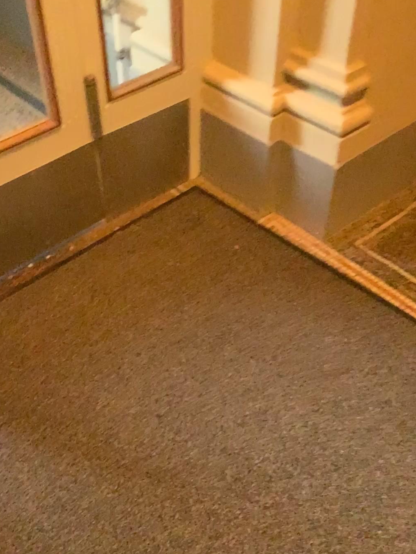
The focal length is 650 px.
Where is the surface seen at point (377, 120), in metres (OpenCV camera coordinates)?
(0.52, -0.48, 2.04)

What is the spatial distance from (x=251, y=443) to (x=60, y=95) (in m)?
1.07

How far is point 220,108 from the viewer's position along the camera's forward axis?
2.10 meters

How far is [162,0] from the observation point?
2.19m

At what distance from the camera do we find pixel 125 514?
1.45 meters

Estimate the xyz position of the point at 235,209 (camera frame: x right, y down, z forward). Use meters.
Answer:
(0.10, -0.24, 2.28)

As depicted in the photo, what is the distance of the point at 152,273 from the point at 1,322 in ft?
1.55

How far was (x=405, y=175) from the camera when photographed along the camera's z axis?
2.40m

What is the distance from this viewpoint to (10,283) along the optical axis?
6.51ft

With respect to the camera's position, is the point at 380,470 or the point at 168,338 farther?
the point at 168,338

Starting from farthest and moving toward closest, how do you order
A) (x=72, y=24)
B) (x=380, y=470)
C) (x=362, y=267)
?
1. (x=362, y=267)
2. (x=72, y=24)
3. (x=380, y=470)

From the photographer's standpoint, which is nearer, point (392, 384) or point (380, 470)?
point (380, 470)

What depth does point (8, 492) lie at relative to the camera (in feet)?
4.84

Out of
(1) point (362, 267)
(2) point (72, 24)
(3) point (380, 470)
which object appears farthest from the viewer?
(1) point (362, 267)

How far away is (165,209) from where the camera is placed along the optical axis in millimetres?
2271

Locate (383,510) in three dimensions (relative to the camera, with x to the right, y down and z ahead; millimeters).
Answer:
(389, 518, 1461)

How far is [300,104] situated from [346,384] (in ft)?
2.73

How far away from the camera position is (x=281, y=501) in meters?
1.47

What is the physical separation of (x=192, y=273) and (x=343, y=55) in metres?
0.76

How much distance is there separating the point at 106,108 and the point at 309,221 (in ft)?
2.40

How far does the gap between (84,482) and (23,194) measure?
0.85 metres

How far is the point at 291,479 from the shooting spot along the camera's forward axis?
151 centimetres
